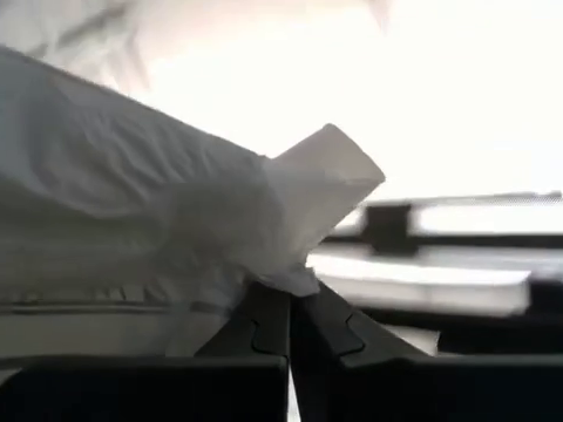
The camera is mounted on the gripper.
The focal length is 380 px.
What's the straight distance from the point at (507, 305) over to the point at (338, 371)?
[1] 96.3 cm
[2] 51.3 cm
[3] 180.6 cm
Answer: 2
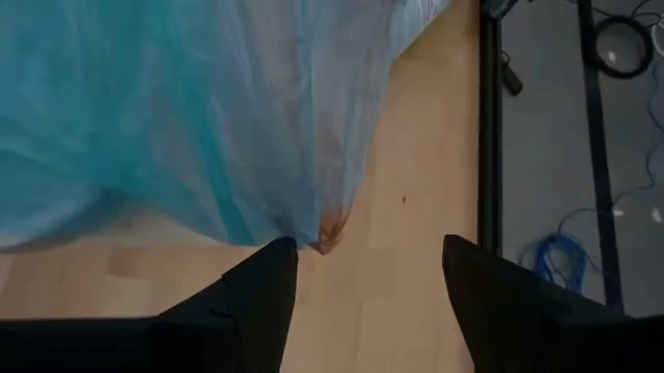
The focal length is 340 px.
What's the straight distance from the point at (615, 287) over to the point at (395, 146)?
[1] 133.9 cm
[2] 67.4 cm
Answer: 1
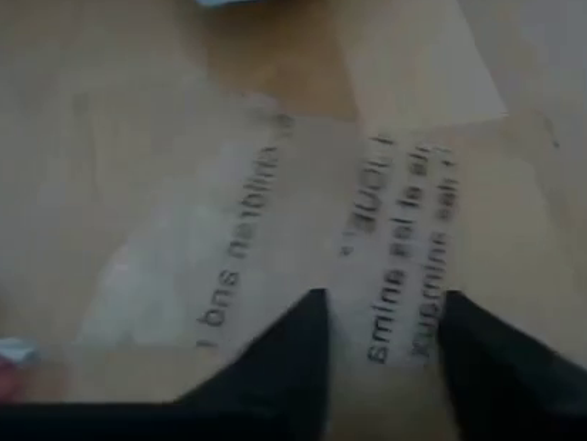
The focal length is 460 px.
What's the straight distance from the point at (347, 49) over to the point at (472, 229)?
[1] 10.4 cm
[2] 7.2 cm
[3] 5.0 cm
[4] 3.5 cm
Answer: 2
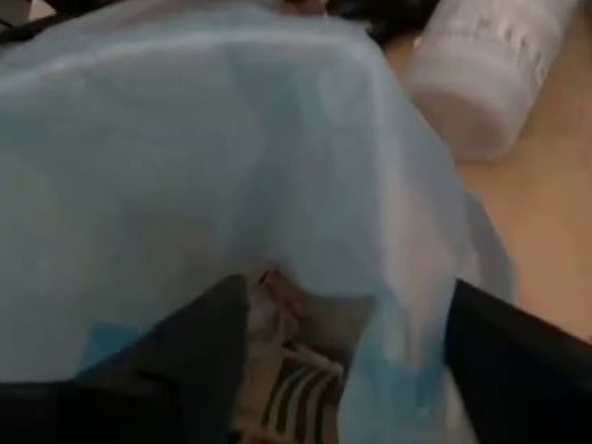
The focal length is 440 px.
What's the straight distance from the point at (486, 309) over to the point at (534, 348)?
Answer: 1.6 cm
